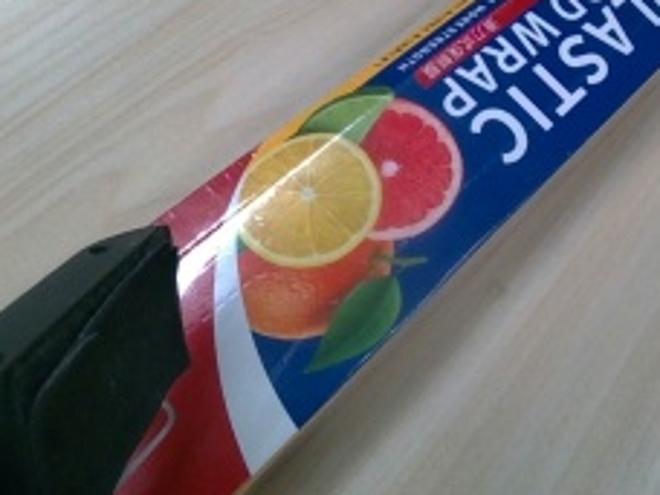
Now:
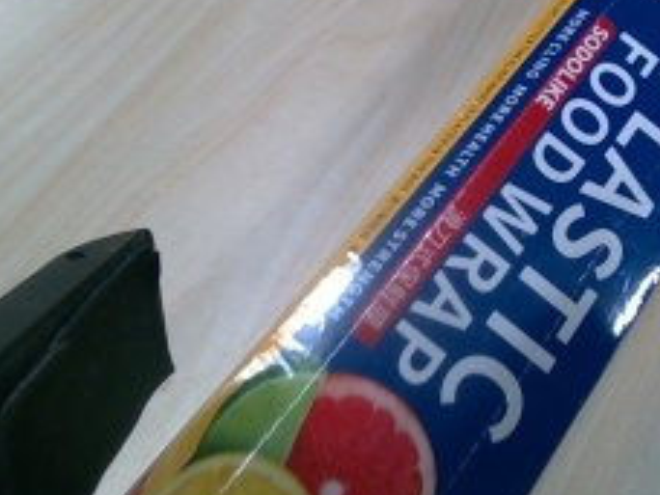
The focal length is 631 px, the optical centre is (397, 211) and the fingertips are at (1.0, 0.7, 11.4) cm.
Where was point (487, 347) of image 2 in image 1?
[506, 105]
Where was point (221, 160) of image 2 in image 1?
[299, 27]
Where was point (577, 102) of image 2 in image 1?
out of view
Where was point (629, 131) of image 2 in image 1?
out of view
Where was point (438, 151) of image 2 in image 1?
out of view
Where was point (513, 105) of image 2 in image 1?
out of view
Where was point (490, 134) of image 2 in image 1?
out of view
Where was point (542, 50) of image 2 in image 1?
out of view
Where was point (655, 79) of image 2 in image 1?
out of view
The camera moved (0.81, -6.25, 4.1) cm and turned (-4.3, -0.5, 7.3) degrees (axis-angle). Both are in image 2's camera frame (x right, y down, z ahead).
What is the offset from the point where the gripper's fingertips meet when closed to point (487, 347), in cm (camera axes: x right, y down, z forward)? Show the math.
In image 1: (506, 105)
Lens distortion: small
Corrected for the turn = (506, 105) rotated by (4.3, 0.5, -7.3) degrees = (496, 42)
Parallax in y = 42 − 347 = -305 px
Pixels from centre = 42 − 211 = -169 px
Depth = (focal length × move down − pixels from centre × move ahead) / parallax = (631 × (-6.25) − (-169) × 4.1) / (-305) = (-3943.75 − (-692.9)) / (-305) = -3250.85 / (-305) = 10.7 cm
Right of the camera = (x − centre x) × depth / focal length = (487 − 397) × 10.7 / 631 = 1.5 cm
Down from the camera = (y − centre y) × depth / focal length = (347 − 211) × 10.7 / 631 = 2.3 cm
Offset = (right, down, depth) − fingertips = (1.5, 2.3, 10.7) − (1.0, 0.7, 11.4) = (0.5, 1.6, -0.7) cm
Between the fingers? maybe
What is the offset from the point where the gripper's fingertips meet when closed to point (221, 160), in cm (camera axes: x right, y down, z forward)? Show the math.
In image 1: (299, 27)
Lens distortion: small
Corrected for the turn = (299, 27) rotated by (4.3, 0.5, -7.3) degrees = (276, -11)
Parallax in y = -11 − 160 = -171 px
Pixels from centre = -11 − 211 = -222 px
Depth = (focal length × move down − pixels from centre × move ahead) / parallax = (631 × (-6.25) − (-222) × 4.1) / (-171) = (-3943.75 − (-910.2)) / (-171) = -3033.55 / (-171) = 17.7 cm
Right of the camera = (x − centre x) × depth / focal length = (221 − 397) × 17.7 / 631 = -4.9 cm
Down from the camera = (y − centre y) × depth / focal length = (160 − 211) × 17.7 / 631 = -1.4 cm
Offset = (right, down, depth) − fingertips = (-4.9, -1.4, 17.7) − (1.0, 0.7, 11.4) = (-5.9, -2.1, 6.3) cm
Between the fingers? no
